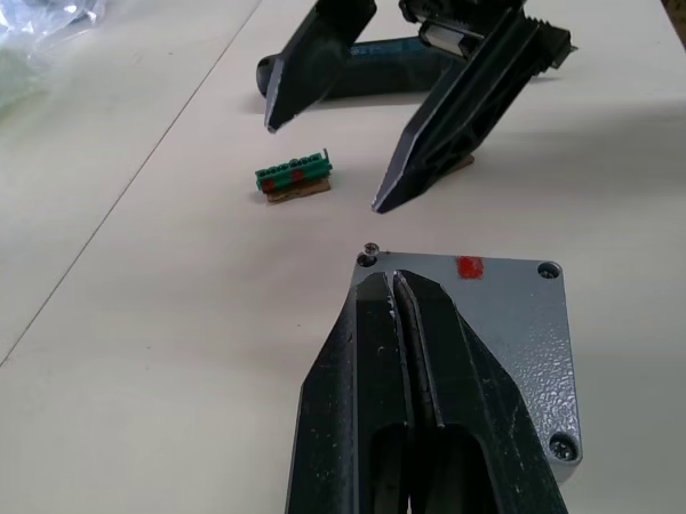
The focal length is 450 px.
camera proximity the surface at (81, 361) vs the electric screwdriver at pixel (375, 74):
surface at (81, 361)
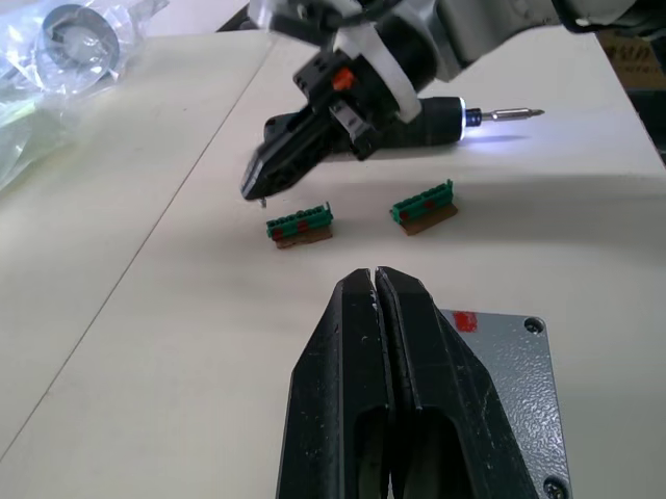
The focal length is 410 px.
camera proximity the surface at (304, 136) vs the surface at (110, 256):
surface at (304, 136)
